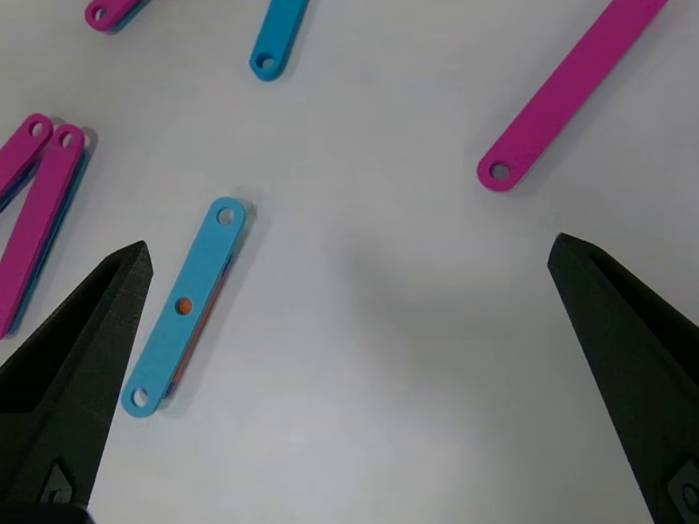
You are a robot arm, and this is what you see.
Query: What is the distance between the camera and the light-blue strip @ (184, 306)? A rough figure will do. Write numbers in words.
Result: twenty-six centimetres
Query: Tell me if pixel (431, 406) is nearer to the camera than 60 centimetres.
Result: yep
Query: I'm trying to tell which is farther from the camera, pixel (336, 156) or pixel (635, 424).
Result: pixel (336, 156)
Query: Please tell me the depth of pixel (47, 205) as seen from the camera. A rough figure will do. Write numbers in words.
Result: twenty-seven centimetres
